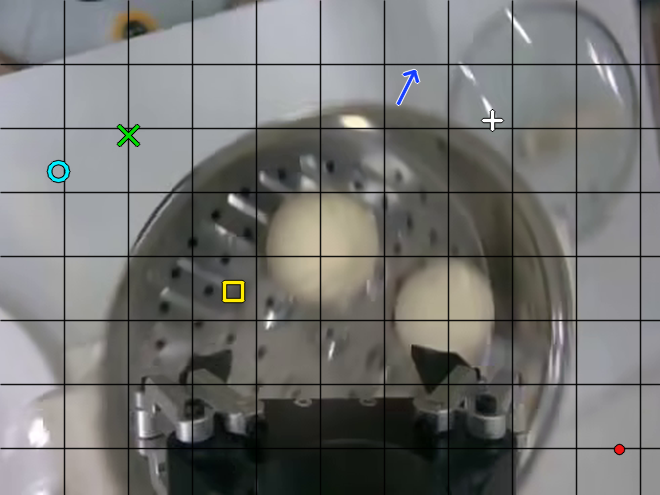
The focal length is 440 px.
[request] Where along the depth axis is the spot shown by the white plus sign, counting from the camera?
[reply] 52.9 centimeters
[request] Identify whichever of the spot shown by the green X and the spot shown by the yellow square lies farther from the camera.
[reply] The spot shown by the green X
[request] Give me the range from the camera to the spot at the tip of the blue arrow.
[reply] 48.9 centimeters
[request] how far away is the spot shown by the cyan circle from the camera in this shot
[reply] 37.8 centimeters
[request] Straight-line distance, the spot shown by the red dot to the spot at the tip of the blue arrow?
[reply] 51.6 centimeters
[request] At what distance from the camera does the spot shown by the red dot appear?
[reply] 55.6 centimeters
